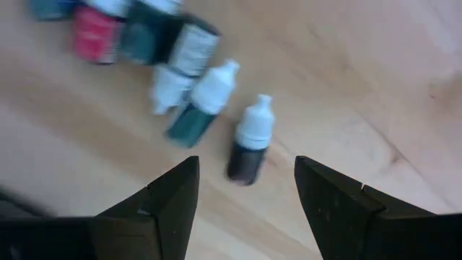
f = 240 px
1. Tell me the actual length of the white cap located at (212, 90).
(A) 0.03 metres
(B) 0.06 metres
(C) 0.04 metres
(A)
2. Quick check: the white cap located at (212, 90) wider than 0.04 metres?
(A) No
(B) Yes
(A)
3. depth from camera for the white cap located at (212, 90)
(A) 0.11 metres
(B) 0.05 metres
(A)
